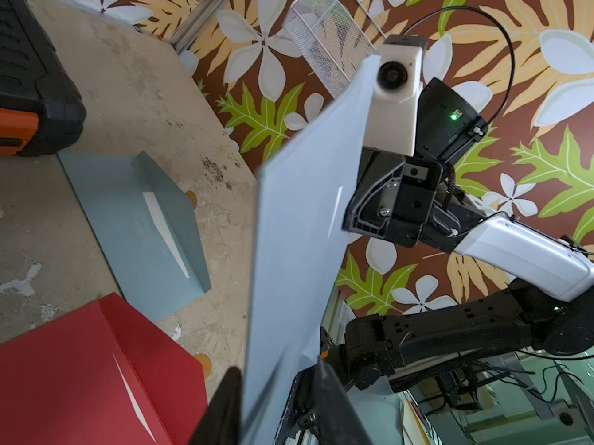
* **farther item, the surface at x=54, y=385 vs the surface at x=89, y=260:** surface at x=89, y=260
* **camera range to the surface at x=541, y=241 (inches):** 14.5
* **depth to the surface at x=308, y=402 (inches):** 19.4
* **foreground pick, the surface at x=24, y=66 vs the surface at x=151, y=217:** surface at x=24, y=66
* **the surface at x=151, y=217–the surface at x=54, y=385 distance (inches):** 8.4
